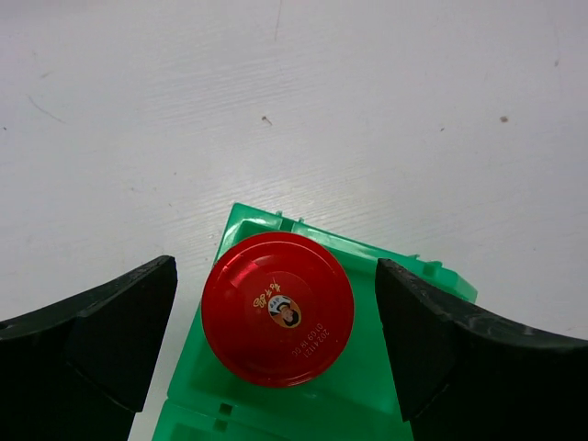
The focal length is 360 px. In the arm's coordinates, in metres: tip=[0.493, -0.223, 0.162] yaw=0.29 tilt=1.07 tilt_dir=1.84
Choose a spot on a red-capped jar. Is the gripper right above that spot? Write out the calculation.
Red-capped jar: pixel (277, 305)
Where the gripper would land: (274, 265)
Error right in the image ≈ 0.002 m
Error up in the image ≈ -0.017 m
Image right, in the arm's axes = (cos(yaw), sin(yaw)) = (cos(0.29), sin(0.29)) = (0.958, 0.286)
Image up, in the arm's axes = (-sin(yaw), cos(yaw)) = (-0.286, 0.958)
Move = error right × image right + error up × image up = 0.002 × (0.958, 0.286) + (-0.017) × (-0.286, 0.958) = (0.007, -0.016) m
Goal = tip + move = (0.493, -0.223) + (0.007, -0.016) = (0.500, -0.239) m
Length of the move = √(0.007² + (-0.016)²) = 0.017 m
Lined up (within 0.02 m)? 0.017 < 0.02, so yes
